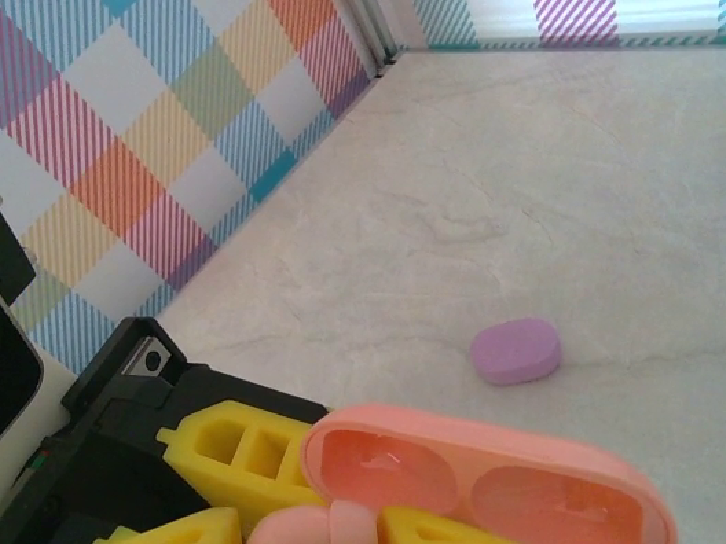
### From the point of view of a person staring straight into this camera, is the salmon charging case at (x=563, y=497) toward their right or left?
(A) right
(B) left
B

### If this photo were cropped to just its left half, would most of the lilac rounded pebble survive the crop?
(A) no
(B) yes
A

